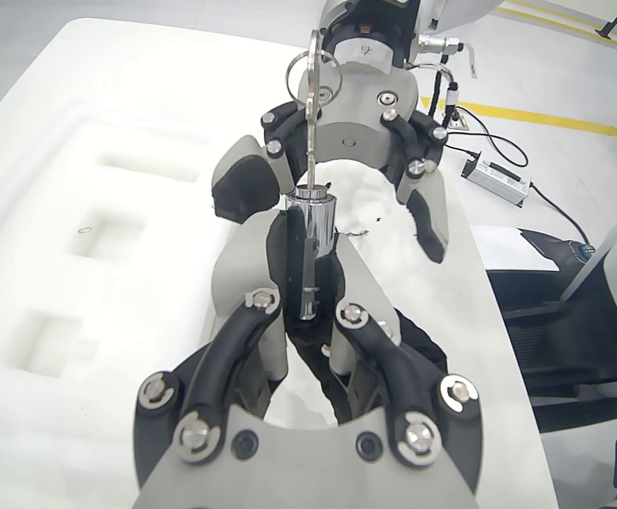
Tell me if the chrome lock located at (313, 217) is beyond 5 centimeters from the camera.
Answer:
Yes
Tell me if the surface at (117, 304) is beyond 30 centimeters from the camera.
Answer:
No
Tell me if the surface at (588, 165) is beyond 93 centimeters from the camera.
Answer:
Yes
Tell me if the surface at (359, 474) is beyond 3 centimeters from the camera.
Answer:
Yes
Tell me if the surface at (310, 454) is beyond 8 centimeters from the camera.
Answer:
No
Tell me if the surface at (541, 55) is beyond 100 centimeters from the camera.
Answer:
Yes
